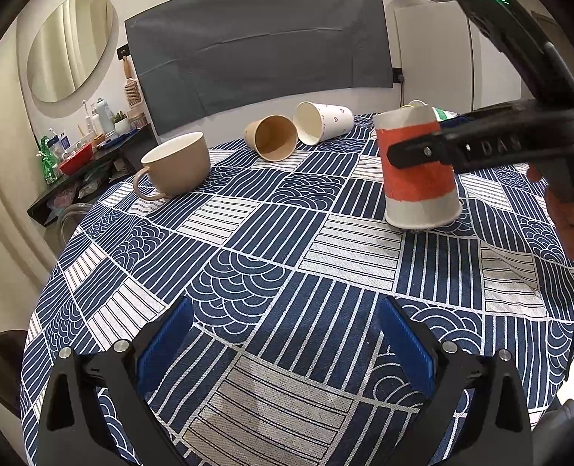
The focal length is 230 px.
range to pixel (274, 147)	34.8 centimetres.
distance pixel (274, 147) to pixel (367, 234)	22.7 centimetres.
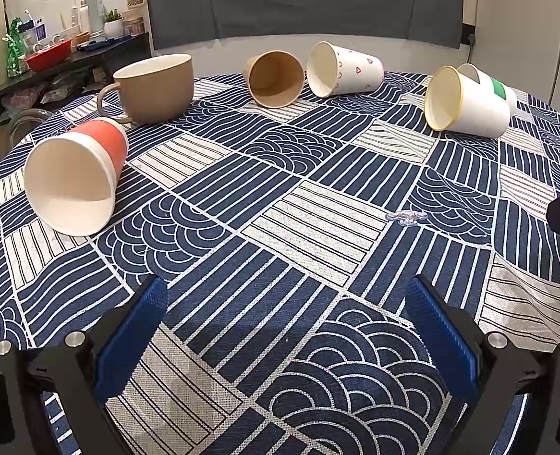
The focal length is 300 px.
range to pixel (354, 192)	21.1 centimetres.
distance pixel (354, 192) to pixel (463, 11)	115.9 centimetres.
